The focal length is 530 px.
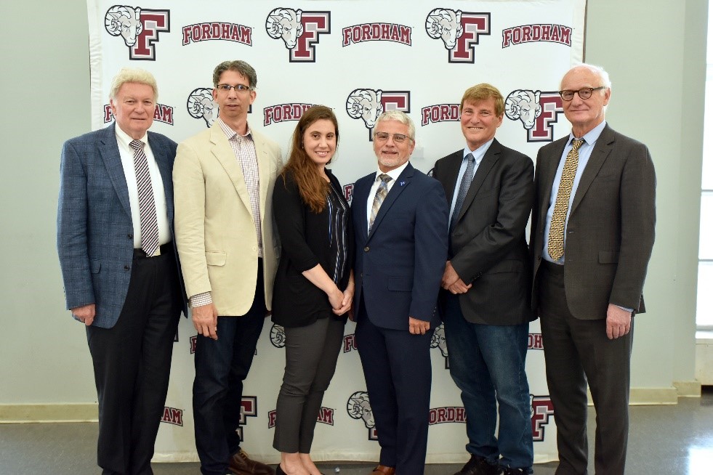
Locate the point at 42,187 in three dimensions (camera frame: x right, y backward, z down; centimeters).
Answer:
(-186, -316, -30)

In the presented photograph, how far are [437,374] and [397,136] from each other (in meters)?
1.36

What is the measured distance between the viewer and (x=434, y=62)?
2777mm

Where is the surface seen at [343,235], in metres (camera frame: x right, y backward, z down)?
(-0.06, -2.35, -0.01)

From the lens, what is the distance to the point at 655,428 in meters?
3.21

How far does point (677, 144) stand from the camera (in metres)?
3.43

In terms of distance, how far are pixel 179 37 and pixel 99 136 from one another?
846mm

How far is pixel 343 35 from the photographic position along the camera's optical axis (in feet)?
9.05

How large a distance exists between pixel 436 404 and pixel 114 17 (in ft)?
8.60

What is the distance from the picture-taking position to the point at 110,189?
6.92ft

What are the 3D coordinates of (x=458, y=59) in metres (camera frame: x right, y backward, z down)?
(0.53, -2.78, -0.92)

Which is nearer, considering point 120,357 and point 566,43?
point 120,357

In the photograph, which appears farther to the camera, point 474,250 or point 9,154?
point 9,154

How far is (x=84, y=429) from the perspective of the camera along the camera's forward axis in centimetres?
316

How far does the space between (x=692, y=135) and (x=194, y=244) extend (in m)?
3.21

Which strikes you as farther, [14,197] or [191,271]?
[14,197]

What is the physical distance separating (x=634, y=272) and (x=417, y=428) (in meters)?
1.09

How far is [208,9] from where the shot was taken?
8.93ft

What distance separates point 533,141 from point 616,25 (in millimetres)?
1182

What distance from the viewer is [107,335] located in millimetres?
2133

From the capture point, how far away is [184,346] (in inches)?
112
